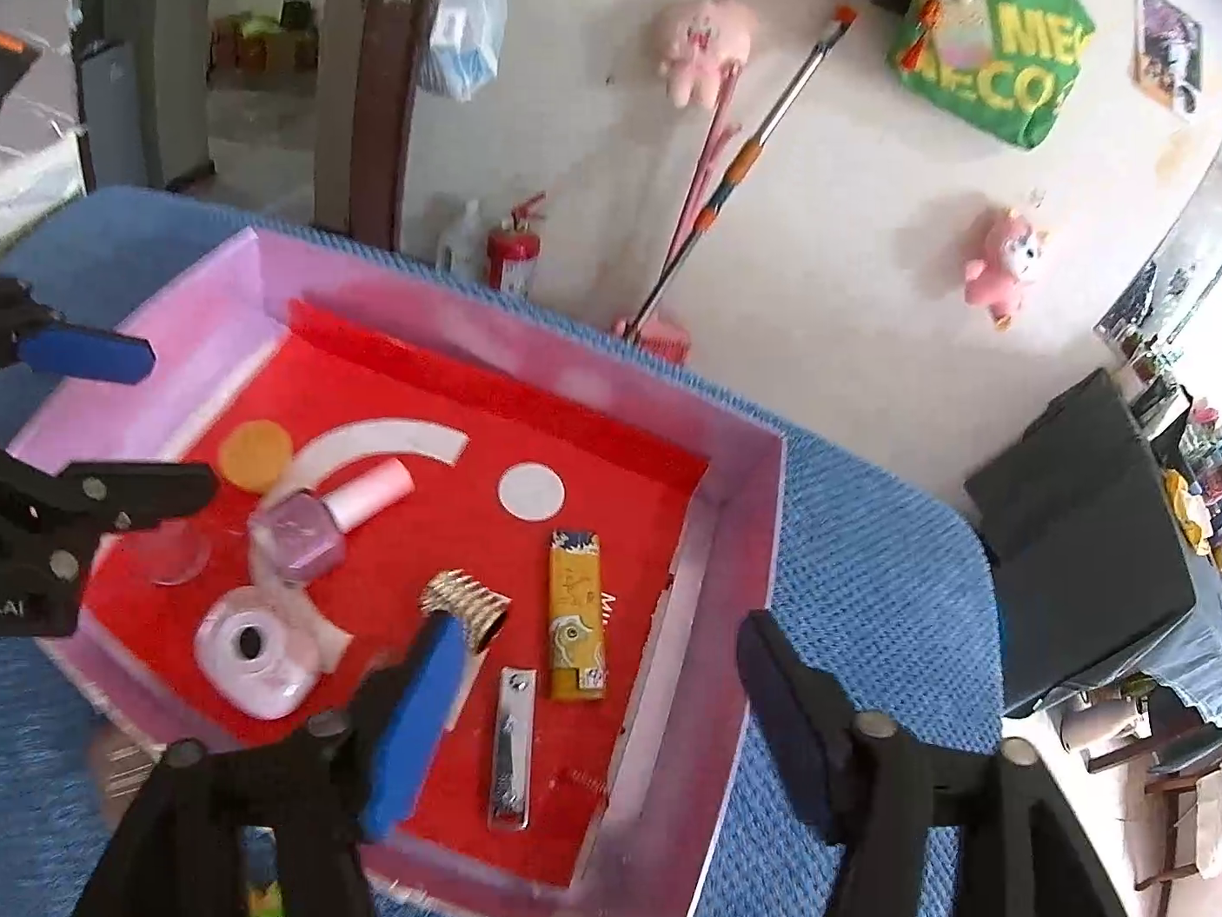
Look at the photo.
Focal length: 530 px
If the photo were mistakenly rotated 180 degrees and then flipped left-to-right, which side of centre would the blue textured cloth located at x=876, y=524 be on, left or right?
right

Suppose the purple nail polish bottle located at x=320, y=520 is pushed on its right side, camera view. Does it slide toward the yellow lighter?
no

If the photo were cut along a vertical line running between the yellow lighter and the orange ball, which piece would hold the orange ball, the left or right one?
left

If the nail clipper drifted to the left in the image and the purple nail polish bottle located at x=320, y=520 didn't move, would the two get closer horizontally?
yes

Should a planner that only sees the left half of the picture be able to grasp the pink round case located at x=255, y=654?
yes

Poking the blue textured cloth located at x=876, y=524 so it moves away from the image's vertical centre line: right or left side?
left

